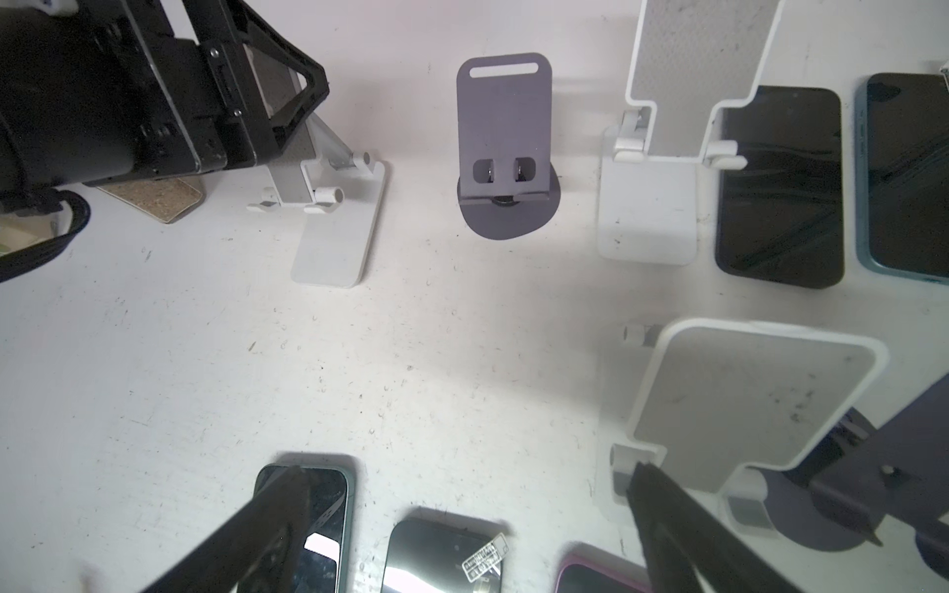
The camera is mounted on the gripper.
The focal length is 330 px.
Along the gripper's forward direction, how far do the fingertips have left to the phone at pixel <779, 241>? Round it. ~15 cm
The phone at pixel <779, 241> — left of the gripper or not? nope
